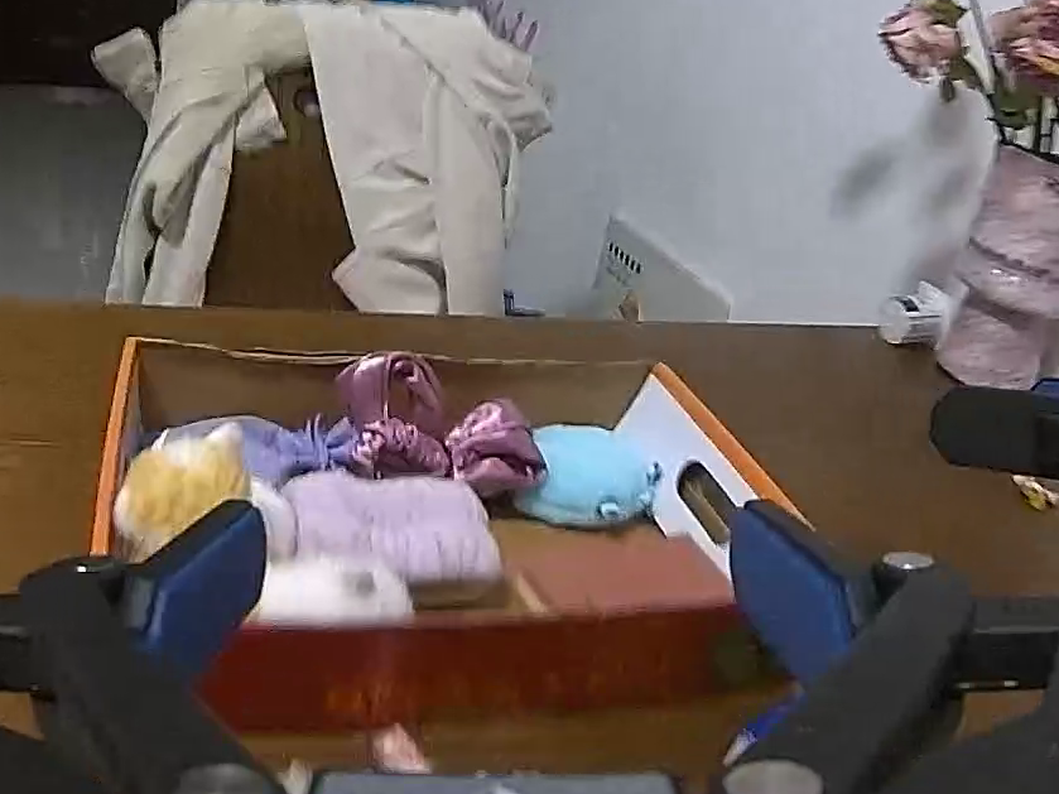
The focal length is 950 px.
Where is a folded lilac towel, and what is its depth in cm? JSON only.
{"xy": [396, 527], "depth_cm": 42.4}
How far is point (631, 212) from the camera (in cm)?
172.3
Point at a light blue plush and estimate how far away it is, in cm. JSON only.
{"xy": [587, 495], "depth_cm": 51.5}
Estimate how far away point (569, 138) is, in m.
1.984
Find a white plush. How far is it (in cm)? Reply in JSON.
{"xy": [336, 591], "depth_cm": 35.3}
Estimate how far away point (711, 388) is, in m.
0.750
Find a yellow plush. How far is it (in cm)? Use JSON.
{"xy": [171, 484], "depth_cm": 34.0}
